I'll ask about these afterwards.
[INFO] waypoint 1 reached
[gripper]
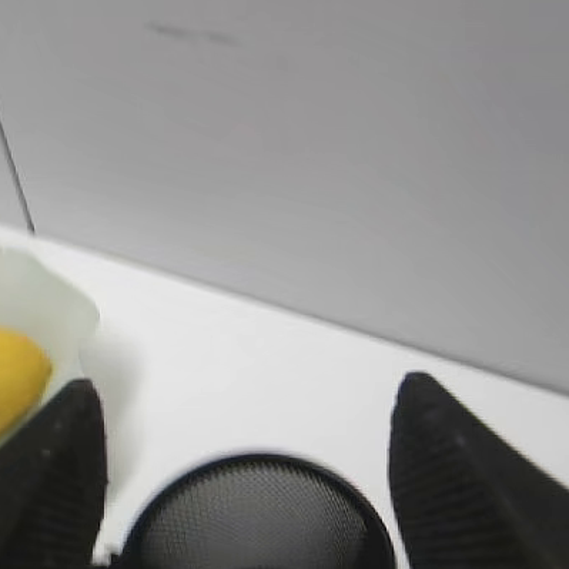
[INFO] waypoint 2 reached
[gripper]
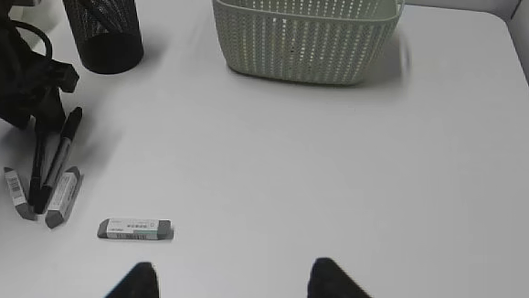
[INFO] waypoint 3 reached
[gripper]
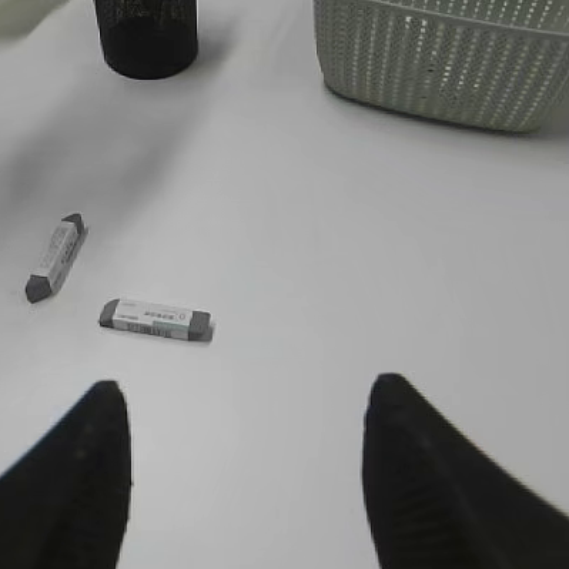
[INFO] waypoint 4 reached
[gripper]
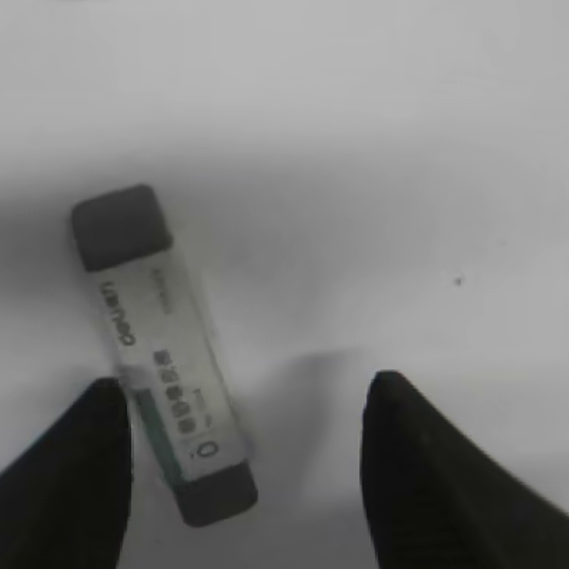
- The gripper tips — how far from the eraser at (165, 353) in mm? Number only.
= 21
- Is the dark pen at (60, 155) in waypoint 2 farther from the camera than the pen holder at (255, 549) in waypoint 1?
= Yes
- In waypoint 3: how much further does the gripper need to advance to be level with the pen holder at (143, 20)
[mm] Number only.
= 435
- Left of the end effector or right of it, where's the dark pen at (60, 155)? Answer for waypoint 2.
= left
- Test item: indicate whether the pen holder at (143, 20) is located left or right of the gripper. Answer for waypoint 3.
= left
